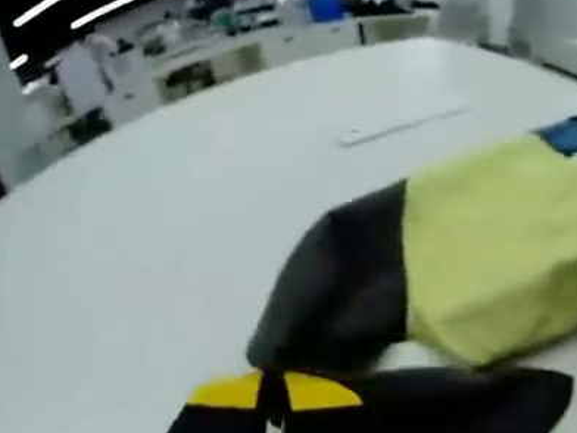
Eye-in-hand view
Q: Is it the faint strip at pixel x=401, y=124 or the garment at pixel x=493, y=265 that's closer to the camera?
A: the garment
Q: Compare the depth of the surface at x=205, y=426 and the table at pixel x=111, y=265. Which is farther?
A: the table at pixel x=111, y=265
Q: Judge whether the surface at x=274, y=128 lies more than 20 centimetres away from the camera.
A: yes
